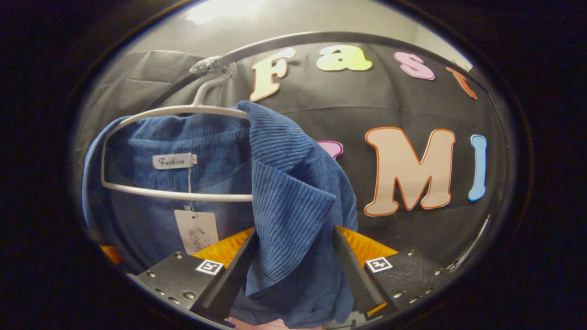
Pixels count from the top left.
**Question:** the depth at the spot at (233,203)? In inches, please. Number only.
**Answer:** 5.2

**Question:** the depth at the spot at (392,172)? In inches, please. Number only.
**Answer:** 14.4

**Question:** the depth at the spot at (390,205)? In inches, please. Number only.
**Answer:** 14.7

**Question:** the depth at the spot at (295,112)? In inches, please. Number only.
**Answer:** 20.4

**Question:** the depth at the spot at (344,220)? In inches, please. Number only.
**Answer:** 7.1

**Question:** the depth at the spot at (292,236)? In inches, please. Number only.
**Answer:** 4.1

